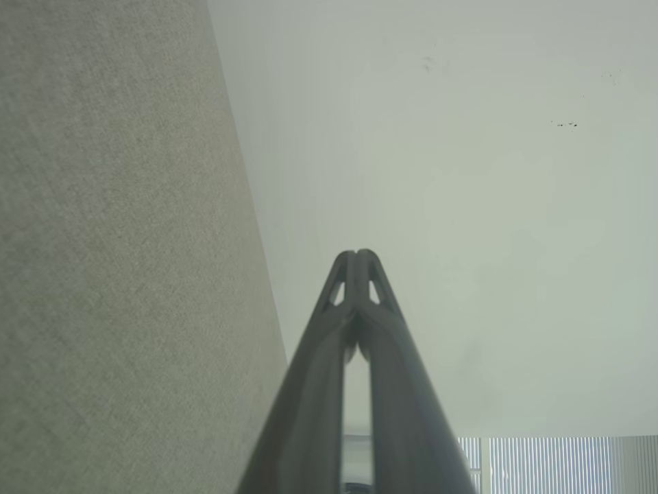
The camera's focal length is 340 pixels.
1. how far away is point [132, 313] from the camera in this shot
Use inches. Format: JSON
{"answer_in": 8.0}
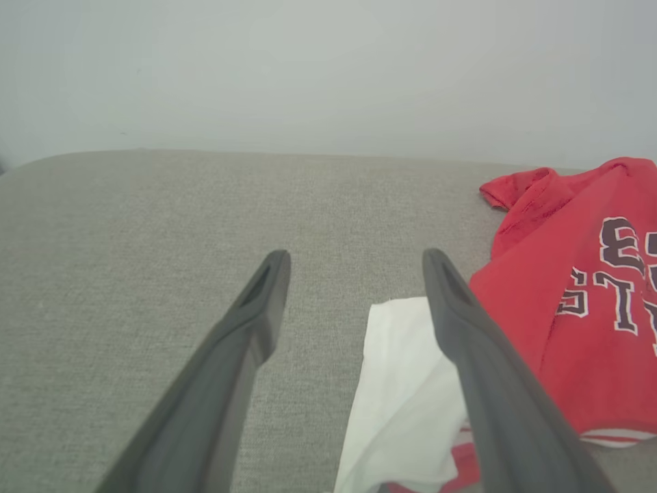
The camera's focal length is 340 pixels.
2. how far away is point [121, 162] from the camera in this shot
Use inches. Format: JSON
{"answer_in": 16.5}
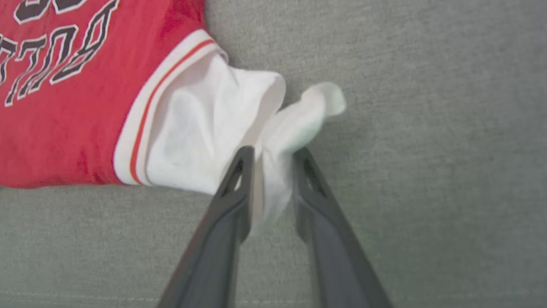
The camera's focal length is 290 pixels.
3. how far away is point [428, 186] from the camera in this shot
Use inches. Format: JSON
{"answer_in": 5.0}
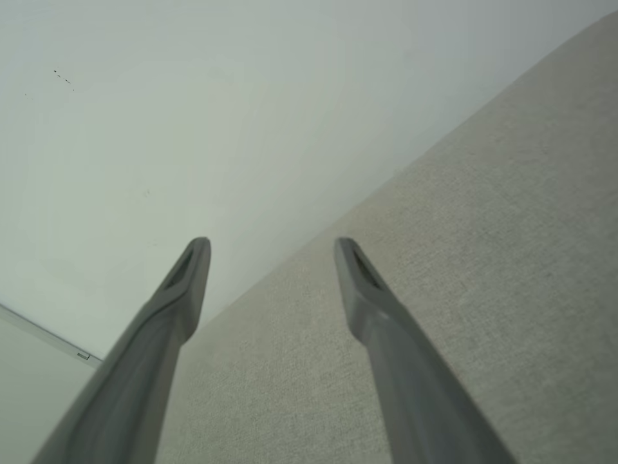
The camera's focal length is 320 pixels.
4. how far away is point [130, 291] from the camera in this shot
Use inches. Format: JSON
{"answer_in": 31.5}
